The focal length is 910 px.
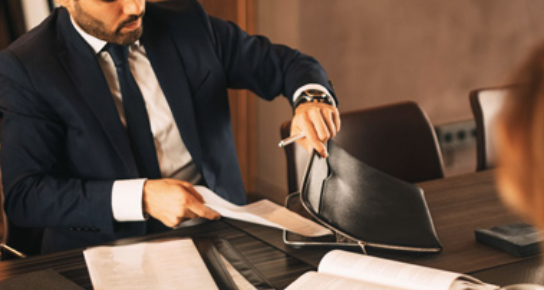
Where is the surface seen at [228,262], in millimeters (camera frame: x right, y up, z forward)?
(-85, -231, 1806)

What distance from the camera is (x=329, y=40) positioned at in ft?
14.0

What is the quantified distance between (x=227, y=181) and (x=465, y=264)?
0.89 metres

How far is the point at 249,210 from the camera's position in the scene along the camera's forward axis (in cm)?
199

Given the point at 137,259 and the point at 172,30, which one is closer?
the point at 137,259

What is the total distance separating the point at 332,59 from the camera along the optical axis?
14.1 feet

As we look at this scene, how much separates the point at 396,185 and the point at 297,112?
1.22 ft

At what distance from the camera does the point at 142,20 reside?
248 cm

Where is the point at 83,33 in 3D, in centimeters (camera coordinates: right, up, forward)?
(-47, 28, 234)

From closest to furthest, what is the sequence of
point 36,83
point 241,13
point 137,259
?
1. point 137,259
2. point 36,83
3. point 241,13

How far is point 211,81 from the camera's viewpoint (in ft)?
8.23

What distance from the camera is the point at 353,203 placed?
1879 millimetres

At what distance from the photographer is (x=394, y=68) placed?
4.48m

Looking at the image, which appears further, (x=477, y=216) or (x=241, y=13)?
(x=241, y=13)

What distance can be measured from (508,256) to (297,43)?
249 cm

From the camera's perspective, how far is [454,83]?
4660mm

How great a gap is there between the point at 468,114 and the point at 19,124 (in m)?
3.00

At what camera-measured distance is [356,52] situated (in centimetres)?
435

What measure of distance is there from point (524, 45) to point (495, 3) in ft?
0.96

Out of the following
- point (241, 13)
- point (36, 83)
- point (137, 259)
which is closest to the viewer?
point (137, 259)

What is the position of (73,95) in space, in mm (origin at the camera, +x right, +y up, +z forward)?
(-479, 119, 2249)

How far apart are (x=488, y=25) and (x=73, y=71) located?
291 cm

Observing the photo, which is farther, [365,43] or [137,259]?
[365,43]
